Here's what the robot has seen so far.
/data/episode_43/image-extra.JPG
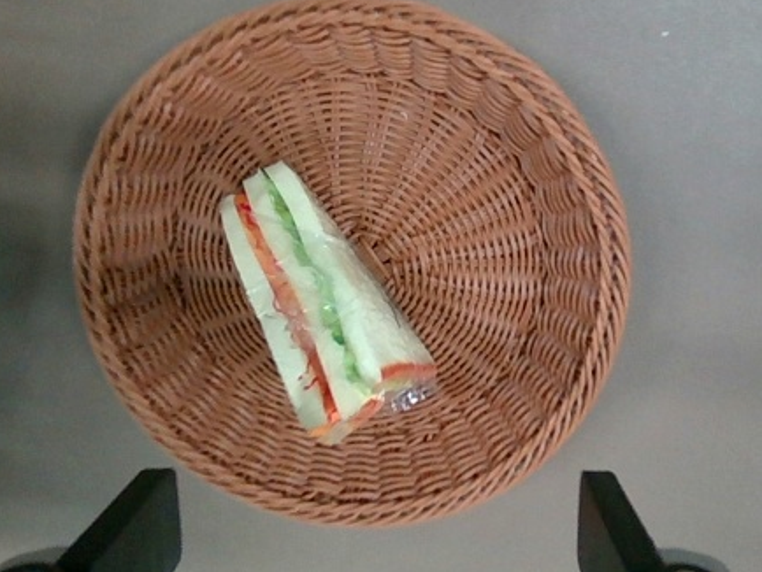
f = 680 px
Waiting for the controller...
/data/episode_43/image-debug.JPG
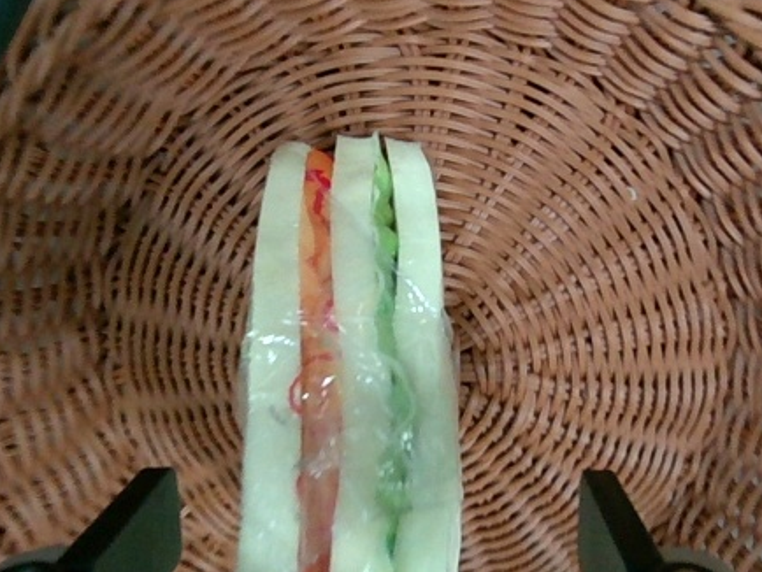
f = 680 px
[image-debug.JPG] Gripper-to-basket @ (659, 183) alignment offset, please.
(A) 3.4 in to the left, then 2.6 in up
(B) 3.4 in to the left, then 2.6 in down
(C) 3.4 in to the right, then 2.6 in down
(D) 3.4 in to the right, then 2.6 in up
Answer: D
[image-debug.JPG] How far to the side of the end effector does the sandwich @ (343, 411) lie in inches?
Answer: 0.4 in to the left
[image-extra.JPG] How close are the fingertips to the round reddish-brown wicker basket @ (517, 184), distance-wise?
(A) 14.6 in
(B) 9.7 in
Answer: B
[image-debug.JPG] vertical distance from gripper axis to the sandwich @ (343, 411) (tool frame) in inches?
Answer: 0.7 in up
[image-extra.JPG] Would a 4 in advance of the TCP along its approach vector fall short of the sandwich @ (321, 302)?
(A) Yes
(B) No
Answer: A
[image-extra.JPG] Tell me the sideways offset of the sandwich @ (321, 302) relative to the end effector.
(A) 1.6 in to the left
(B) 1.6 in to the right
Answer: A
